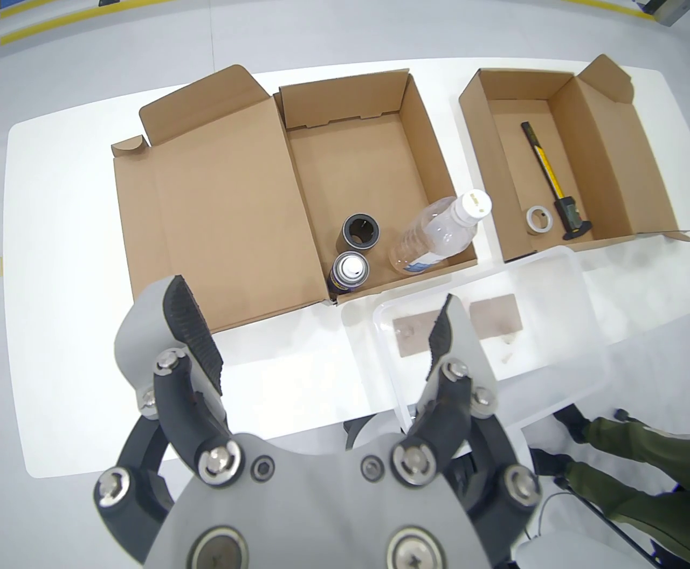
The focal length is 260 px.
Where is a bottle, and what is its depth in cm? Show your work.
Location: (444, 230)
Edges: (428, 206), (453, 255)
Apparent size = sqrt((453 - 428)^2 + (255 - 206)^2) = 55 px
Physical size ≈ 6.1 cm
Distance from the camera = focal length * physical size / apparent size = 260 * 6.1 / 55 = 28.8 cm
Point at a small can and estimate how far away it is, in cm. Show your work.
Location: (348, 273)
Edges: (334, 261), (359, 286)
Apparent size = sqrt((359 - 334)^2 + (286 - 261)^2) = 35 px
Physical size ≈ 4.1 cm
Distance from the camera = focal length * physical size / apparent size = 260 * 4.1 / 35 = 30.5 cm
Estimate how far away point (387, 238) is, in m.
0.417
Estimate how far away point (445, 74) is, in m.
0.469
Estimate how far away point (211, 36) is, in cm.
133.6
